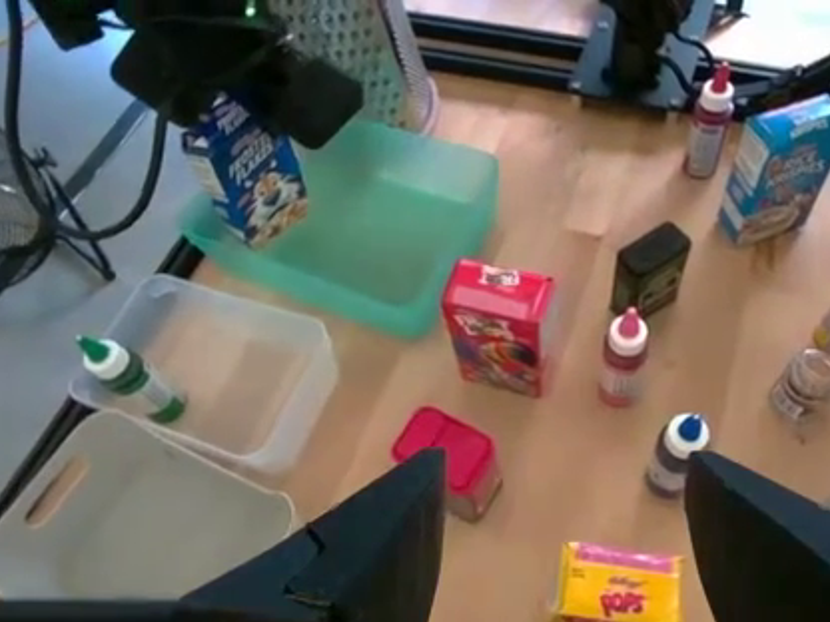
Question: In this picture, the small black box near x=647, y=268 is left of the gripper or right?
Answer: right

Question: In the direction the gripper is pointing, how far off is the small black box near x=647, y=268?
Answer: about 0.410 m

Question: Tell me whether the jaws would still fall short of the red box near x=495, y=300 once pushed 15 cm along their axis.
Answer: yes

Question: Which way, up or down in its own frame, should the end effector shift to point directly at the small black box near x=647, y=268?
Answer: down

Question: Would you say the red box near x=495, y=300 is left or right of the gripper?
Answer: left

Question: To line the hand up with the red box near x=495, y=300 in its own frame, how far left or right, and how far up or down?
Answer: left by 0.018 m, down by 0.056 m

